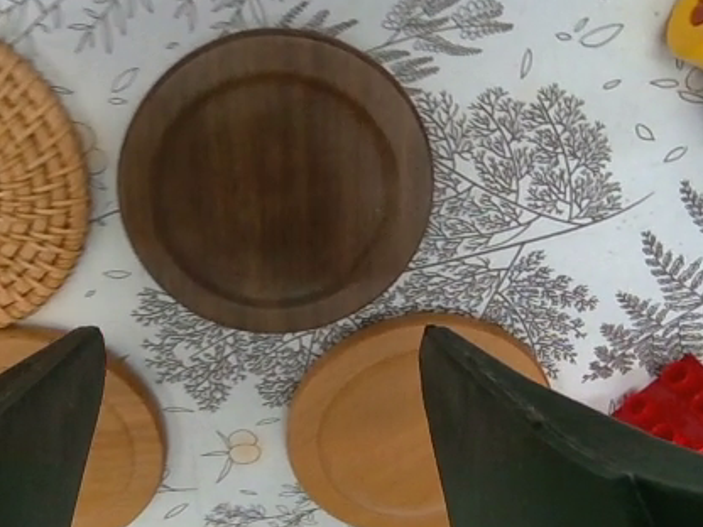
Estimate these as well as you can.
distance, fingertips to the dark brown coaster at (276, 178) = 55 millimetres.
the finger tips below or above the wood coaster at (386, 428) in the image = Above.
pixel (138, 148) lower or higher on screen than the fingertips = Higher.
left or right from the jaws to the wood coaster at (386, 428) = Right.
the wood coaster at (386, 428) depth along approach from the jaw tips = 18 millimetres.
